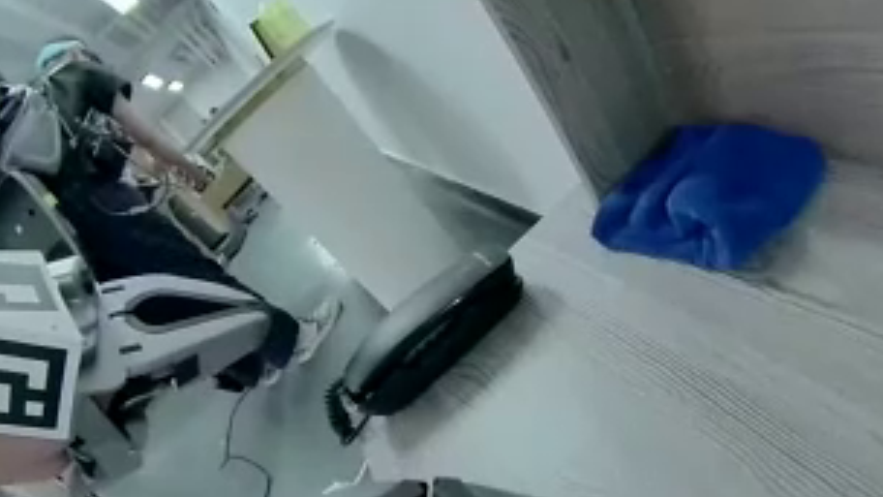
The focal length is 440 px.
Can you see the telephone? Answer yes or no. yes
